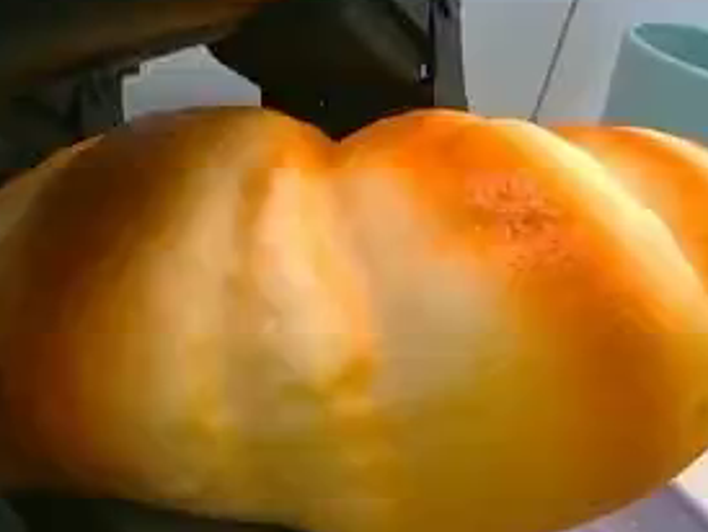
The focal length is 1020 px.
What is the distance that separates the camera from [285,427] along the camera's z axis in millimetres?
93

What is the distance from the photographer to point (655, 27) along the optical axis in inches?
16.14

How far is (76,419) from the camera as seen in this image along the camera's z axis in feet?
0.30

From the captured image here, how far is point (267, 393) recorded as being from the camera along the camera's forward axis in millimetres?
92

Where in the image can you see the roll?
[365,324]

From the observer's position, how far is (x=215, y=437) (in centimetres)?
9.2

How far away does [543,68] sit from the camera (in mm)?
493
